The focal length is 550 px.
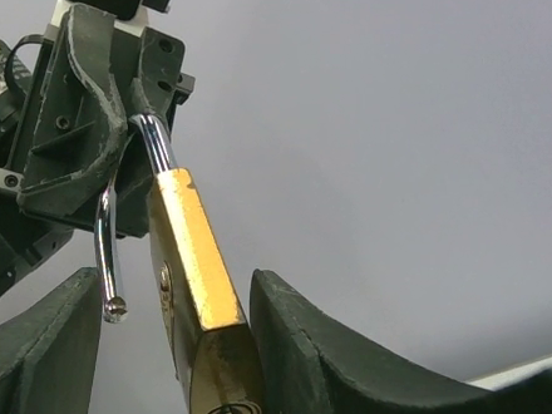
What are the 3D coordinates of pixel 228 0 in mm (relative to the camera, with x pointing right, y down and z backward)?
(-58, -251, -664)

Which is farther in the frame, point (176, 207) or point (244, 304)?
point (244, 304)

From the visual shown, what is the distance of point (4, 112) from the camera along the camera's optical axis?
0.977ft

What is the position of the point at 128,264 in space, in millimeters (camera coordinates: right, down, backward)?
(-208, 80, -747)

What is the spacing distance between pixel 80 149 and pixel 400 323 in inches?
27.79

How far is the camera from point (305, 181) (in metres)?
0.752

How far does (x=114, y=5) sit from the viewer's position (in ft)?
0.912

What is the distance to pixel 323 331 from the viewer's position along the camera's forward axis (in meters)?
0.101

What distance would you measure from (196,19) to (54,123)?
477 mm

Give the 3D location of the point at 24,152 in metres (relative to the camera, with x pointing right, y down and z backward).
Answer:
(-0.126, -0.028, -0.257)

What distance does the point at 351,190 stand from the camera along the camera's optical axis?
2.514 feet

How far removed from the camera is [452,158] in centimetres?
77.6

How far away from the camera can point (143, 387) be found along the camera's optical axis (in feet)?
2.689

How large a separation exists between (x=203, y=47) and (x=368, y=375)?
64.4cm

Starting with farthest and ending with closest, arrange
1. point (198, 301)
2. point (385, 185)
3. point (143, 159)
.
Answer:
point (385, 185) > point (143, 159) > point (198, 301)

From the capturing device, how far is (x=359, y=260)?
2.629 ft

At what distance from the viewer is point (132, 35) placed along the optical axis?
0.856 feet

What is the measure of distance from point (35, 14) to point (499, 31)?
57.7 centimetres

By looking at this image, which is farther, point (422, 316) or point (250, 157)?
point (422, 316)

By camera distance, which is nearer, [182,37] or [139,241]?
[182,37]

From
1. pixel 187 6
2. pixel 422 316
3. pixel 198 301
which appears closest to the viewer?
pixel 198 301

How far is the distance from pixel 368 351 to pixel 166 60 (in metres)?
0.199

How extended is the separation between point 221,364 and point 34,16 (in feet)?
2.131
